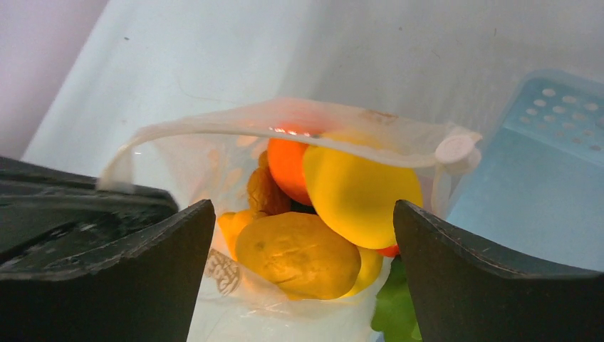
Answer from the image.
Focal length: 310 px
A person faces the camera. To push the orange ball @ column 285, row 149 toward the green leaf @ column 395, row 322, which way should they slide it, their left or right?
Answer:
left
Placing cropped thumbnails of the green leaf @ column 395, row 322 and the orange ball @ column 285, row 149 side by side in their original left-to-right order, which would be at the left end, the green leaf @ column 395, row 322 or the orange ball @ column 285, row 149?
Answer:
the orange ball
